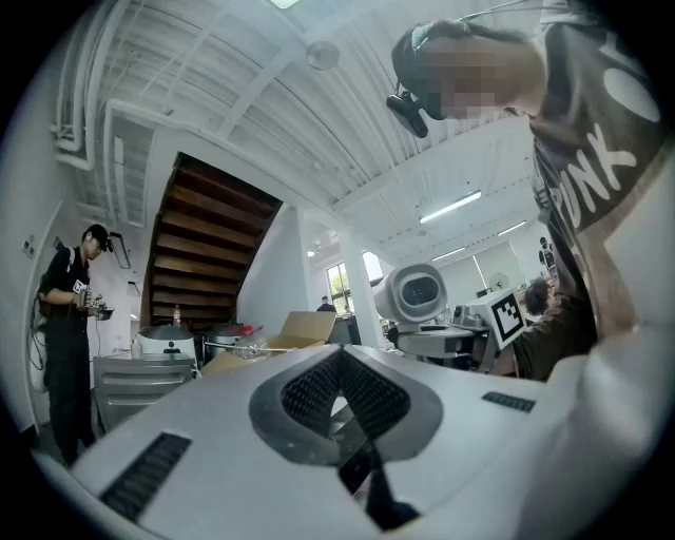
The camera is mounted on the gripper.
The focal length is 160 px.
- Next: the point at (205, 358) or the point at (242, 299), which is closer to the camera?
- The point at (205, 358)
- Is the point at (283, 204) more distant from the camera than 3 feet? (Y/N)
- Y
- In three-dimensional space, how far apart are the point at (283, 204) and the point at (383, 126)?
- 4.9 feet
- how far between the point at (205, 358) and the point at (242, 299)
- 3.5 feet
